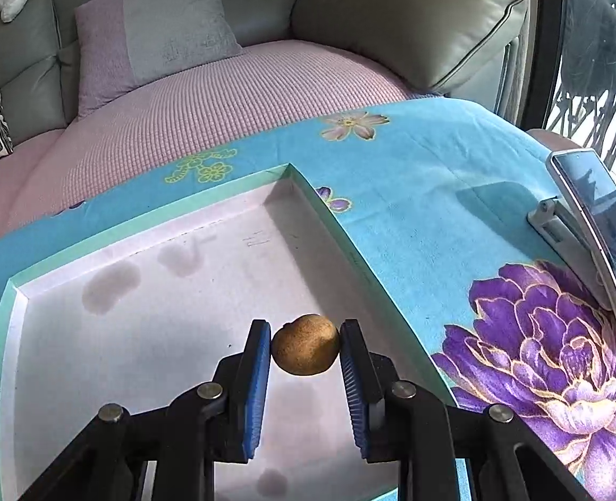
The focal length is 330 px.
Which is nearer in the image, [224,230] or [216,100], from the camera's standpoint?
[224,230]

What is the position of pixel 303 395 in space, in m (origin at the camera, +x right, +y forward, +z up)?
(-0.002, 0.157, -0.075)

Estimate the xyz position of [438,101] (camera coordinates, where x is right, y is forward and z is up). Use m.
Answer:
(0.170, 0.366, 0.191)

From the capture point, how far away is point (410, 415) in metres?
0.07

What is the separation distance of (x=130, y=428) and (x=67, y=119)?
3.274ft

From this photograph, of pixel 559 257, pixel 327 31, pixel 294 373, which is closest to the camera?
pixel 294 373

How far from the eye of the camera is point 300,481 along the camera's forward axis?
127 mm

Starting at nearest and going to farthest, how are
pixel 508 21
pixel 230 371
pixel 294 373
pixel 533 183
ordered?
pixel 230 371 < pixel 294 373 < pixel 533 183 < pixel 508 21

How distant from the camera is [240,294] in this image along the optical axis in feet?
0.67

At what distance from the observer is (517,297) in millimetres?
173

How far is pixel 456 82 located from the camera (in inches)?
16.21

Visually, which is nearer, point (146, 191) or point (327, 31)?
point (146, 191)

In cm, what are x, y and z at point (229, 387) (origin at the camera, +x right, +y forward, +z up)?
(-2.1, 7.9, -3.6)

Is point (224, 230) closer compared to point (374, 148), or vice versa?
point (224, 230)

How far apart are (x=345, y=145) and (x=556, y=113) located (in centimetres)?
102.8

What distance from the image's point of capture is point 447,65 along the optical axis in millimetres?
392

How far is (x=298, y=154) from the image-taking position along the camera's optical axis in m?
0.31

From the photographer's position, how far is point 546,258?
18.9cm

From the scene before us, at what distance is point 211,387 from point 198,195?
0.19 metres

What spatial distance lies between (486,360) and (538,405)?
43 millimetres

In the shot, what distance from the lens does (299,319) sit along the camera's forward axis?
117mm

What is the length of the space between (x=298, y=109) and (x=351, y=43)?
0.26 metres

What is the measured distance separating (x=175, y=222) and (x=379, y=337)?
17.5cm
